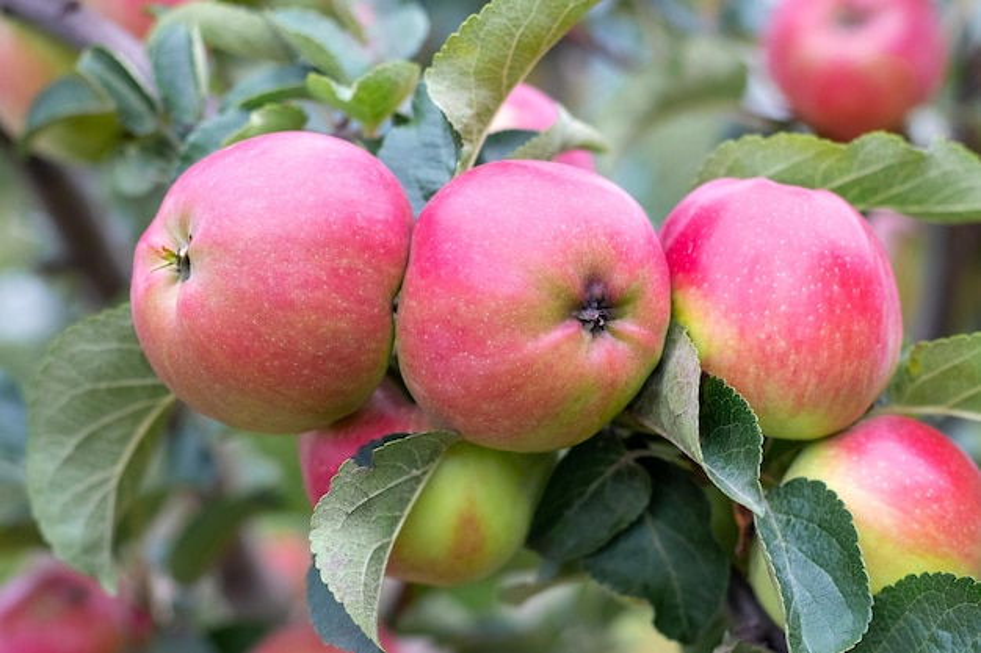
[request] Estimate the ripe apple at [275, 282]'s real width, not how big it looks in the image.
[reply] 6.8 cm.
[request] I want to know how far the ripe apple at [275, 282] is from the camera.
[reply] 38.9 cm.
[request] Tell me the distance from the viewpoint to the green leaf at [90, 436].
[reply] 48.1 cm.
